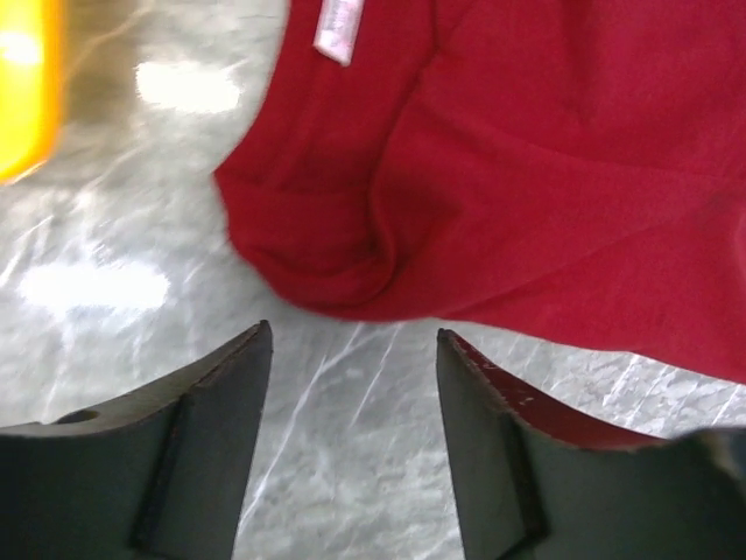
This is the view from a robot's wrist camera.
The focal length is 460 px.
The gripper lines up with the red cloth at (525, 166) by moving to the right.
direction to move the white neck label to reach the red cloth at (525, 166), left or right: right
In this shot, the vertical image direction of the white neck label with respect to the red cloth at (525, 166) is up.
